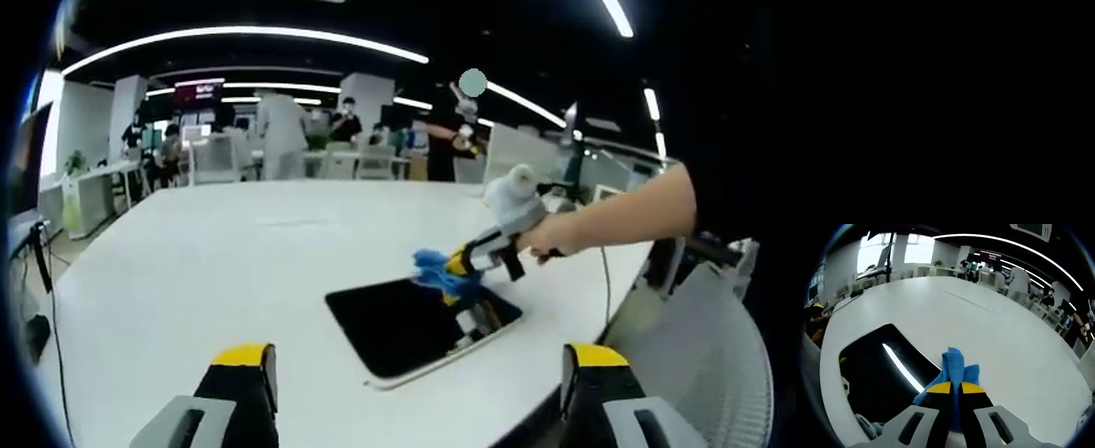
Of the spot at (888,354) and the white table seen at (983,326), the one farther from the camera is the white table seen at (983,326).
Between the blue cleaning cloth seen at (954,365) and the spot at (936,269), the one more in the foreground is the blue cleaning cloth seen at (954,365).
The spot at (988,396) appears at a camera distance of 12 cm.
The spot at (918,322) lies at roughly 23 cm from the camera.
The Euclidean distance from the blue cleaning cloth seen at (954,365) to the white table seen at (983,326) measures 18 cm.
